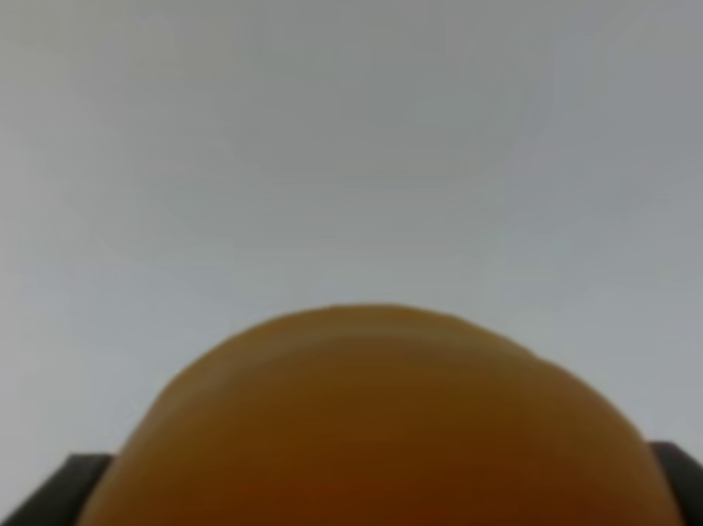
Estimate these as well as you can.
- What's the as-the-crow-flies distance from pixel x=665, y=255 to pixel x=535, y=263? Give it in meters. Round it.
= 0.03
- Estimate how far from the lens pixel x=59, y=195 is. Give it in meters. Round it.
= 0.24
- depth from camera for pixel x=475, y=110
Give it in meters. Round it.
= 0.24
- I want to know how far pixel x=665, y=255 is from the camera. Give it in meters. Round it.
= 0.25
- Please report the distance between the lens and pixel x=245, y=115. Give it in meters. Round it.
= 0.24
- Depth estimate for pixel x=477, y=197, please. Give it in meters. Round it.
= 0.25
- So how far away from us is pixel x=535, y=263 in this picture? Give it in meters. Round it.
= 0.25
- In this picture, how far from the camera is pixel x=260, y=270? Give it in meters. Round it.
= 0.25
